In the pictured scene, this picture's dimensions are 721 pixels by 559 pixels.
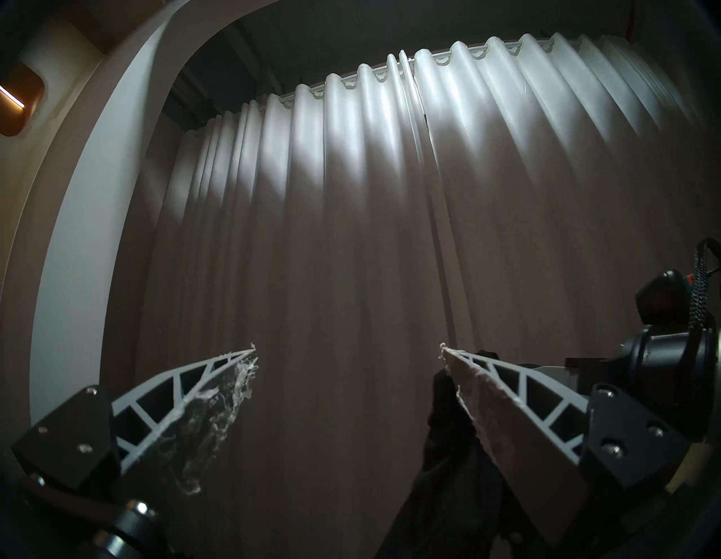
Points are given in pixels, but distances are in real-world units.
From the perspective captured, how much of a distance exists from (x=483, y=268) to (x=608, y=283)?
0.516 metres

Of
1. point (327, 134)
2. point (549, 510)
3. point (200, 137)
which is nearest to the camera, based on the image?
point (549, 510)

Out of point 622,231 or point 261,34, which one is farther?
point 261,34

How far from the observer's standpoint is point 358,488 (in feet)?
3.124

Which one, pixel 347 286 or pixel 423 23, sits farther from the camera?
pixel 423 23

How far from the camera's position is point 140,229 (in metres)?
1.616

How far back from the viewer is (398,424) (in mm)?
996

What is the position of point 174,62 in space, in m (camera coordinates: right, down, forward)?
(-0.755, -0.895, 0.929)

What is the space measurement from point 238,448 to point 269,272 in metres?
0.823

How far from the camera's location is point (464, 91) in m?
1.382

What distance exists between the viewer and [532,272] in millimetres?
1032

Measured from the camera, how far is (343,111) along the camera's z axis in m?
1.559

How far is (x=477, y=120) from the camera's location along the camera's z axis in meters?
1.295

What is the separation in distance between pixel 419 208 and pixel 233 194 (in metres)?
1.073

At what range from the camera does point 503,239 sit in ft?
3.653

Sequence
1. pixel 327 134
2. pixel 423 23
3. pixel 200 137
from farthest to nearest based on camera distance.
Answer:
1. pixel 423 23
2. pixel 200 137
3. pixel 327 134

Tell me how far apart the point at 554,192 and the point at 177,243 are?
2.077m

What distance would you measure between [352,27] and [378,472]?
4.210 metres

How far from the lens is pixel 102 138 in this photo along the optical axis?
66.4 cm

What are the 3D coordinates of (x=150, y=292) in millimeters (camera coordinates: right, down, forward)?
(-1255, 88, 1548)

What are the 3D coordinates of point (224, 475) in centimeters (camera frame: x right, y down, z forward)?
(-59.2, 89.1, 109.7)

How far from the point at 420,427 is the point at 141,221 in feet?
6.551

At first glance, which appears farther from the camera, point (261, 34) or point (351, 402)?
point (261, 34)
